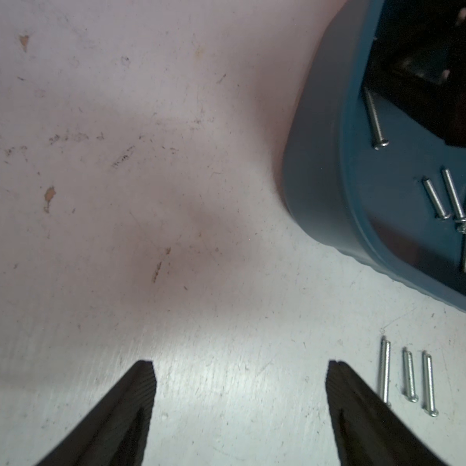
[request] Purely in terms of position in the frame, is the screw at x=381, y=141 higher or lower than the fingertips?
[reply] higher
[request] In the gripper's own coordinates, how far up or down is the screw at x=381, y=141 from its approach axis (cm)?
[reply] up: 5.7cm
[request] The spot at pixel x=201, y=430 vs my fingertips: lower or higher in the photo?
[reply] lower
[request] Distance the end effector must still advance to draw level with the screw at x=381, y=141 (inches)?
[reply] 4.9in
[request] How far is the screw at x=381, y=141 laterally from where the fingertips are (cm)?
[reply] right: 9.9cm
